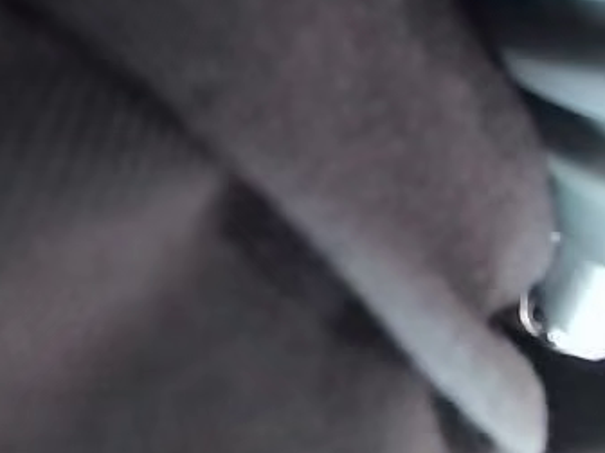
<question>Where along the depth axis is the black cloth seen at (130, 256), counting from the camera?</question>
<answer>The depth is 59 millimeters.</answer>
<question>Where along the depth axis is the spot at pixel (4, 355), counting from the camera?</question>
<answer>The depth is 57 millimeters.</answer>
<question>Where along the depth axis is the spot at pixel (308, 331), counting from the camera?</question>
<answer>The depth is 69 millimeters.</answer>
